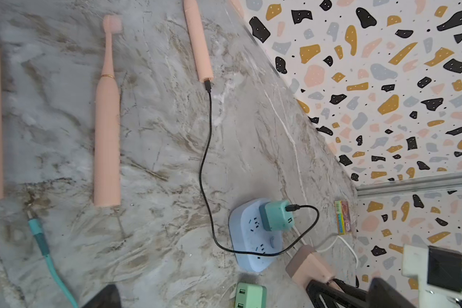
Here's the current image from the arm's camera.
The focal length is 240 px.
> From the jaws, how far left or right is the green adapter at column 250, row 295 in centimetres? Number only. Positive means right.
1.5
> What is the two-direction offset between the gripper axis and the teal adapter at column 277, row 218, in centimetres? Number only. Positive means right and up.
[5.8, -16.4]
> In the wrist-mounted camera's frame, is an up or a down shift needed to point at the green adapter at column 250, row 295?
down
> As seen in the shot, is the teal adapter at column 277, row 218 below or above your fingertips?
above
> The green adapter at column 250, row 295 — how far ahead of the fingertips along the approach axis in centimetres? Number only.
17.3
